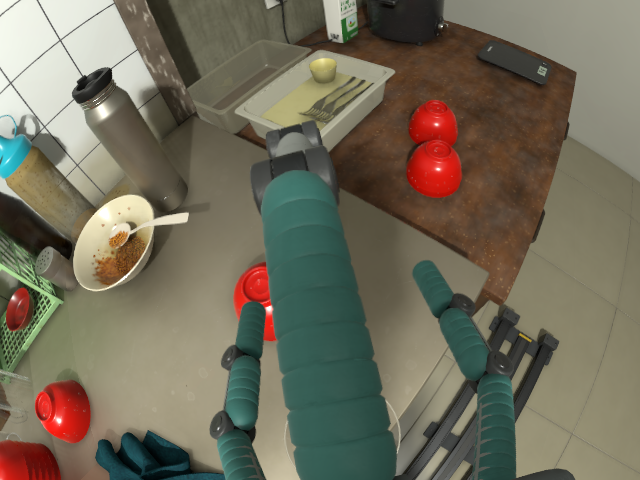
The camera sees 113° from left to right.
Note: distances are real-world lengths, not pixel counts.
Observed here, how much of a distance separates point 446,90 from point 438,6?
313mm

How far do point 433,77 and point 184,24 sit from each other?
644 mm

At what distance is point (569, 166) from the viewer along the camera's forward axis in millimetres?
1407

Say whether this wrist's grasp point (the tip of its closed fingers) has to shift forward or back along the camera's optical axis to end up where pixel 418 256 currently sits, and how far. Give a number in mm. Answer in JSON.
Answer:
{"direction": "forward", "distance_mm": 242}

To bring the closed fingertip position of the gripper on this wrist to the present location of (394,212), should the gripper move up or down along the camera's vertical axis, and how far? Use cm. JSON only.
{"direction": "up", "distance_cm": 5.5}

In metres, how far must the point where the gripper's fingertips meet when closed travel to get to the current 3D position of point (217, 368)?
0.287

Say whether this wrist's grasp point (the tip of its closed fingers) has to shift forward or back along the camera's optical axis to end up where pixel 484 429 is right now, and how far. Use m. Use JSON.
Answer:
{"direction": "back", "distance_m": 0.082}

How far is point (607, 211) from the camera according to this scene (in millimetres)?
1238

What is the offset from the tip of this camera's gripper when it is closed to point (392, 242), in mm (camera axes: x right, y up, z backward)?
(94, 4, -258)

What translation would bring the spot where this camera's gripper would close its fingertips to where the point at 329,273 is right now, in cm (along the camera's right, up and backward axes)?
(-0.3, 0.2, 12.4)

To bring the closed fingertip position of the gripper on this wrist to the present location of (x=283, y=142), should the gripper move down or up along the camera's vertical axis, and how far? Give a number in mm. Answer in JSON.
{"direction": "up", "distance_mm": 37}

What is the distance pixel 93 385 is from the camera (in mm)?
375

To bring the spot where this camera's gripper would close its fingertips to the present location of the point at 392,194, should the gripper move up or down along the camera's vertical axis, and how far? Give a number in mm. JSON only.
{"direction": "up", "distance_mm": 89}

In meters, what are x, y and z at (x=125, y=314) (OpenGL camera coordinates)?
(-0.299, -0.115, -0.430)

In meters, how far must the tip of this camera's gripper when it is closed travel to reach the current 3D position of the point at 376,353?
0.234

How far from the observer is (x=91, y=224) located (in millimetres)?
457

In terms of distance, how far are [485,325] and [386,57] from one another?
3.267 ft

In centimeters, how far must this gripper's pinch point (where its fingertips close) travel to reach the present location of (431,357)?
25.3

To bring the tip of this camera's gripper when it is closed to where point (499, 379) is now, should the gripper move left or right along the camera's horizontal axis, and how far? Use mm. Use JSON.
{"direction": "right", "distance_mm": 71}

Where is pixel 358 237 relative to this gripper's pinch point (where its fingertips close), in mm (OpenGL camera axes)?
(49, 11, -268)
